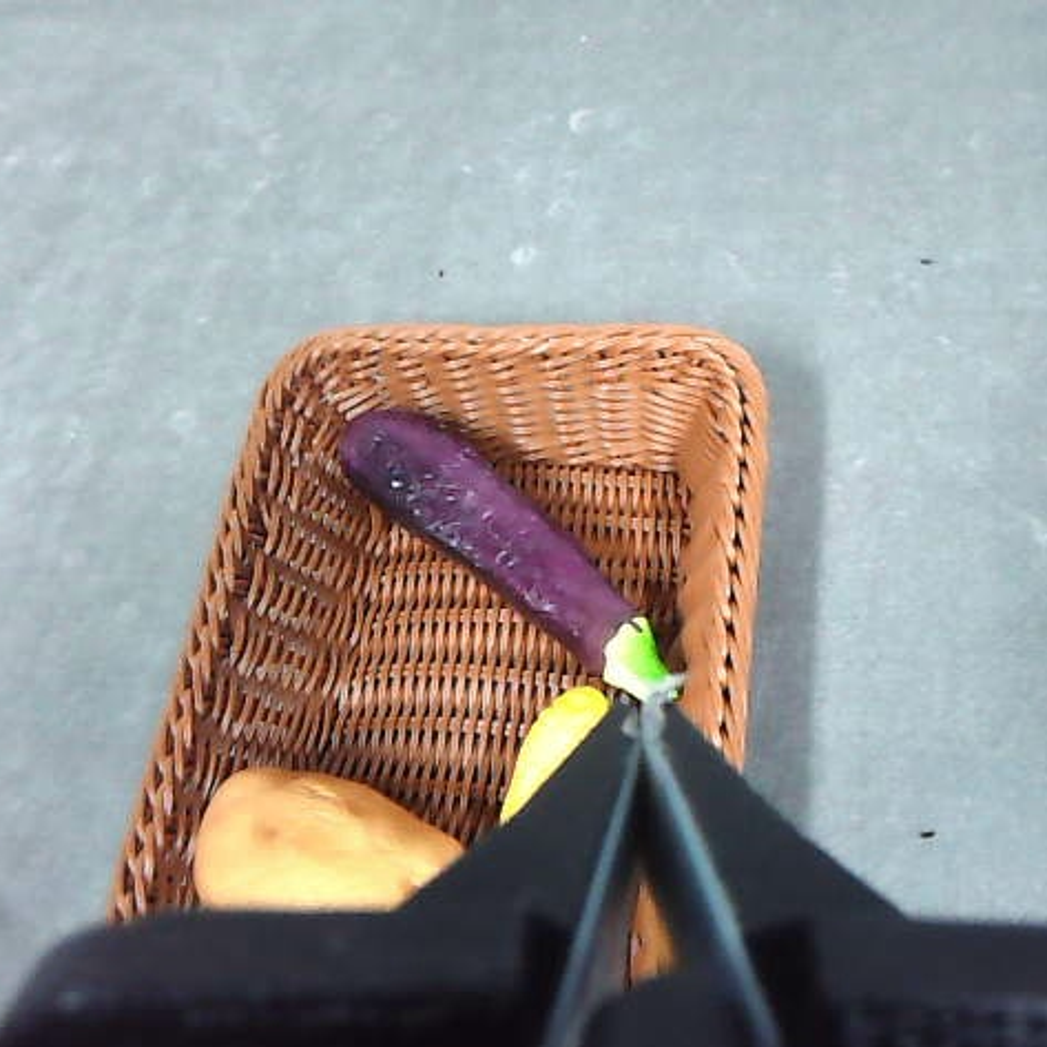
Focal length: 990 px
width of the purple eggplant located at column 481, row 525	0.03 m
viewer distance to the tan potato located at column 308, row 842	0.30 m
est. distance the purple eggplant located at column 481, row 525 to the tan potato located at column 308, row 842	0.12 m
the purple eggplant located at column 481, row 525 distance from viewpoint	0.36 m
